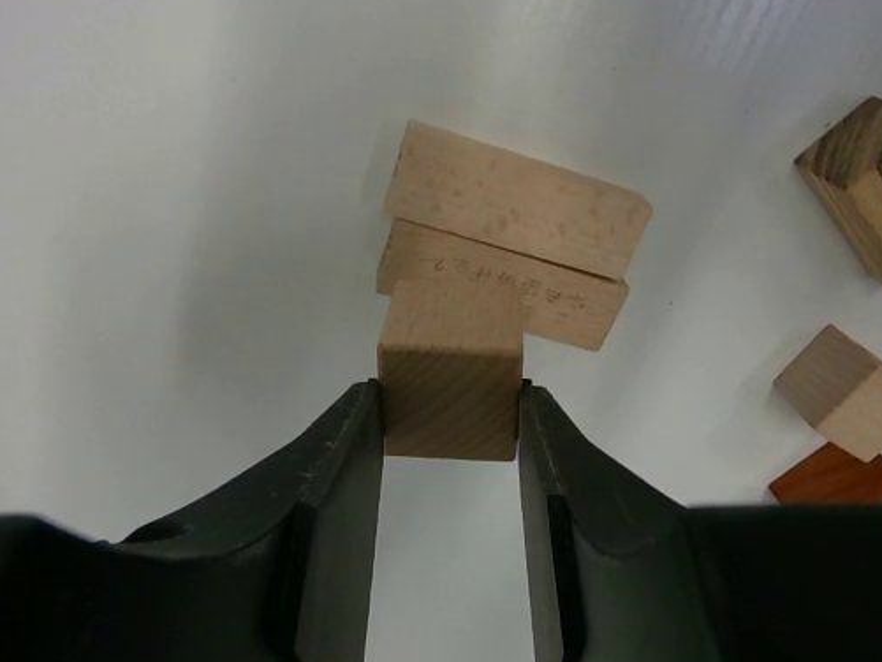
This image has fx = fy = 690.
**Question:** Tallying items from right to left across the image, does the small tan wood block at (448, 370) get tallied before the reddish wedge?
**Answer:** no

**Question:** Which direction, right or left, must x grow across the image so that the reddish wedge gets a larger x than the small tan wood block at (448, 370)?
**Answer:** right

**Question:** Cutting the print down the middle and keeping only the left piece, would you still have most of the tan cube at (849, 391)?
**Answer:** no

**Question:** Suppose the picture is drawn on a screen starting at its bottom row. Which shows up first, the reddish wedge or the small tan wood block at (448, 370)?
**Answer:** the reddish wedge

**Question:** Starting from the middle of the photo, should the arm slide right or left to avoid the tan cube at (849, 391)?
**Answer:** left

